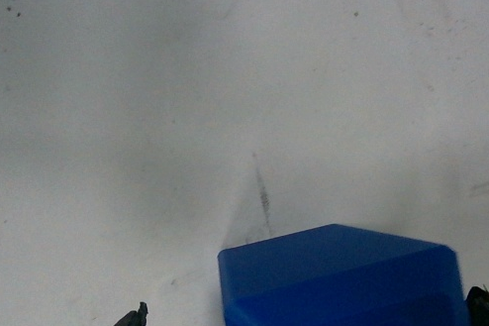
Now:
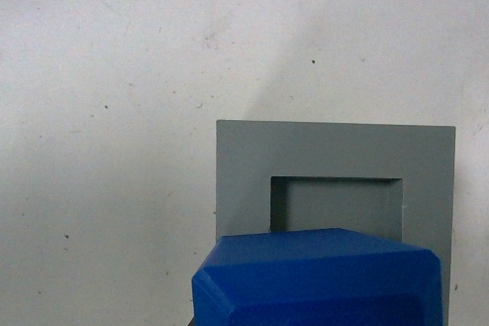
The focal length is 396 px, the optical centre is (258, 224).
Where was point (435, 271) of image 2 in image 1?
on the gripper
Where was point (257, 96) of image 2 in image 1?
out of view
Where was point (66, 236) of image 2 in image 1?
out of view
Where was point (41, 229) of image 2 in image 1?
out of view
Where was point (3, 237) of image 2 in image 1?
out of view
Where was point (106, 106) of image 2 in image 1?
out of view
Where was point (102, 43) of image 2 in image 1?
out of view
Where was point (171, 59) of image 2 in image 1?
out of view
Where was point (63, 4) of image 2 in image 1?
out of view
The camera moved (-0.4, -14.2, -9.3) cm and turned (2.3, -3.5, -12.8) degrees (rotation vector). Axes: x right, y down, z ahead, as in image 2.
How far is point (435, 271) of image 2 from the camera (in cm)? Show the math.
Same point in image 1: it moves with the camera, so can't triangulate
Depth by eye ≈ 7.1 cm
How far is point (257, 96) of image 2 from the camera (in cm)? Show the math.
Same point in image 1: out of view, so can't triangulate
Depth by eye ≈ 22.2 cm
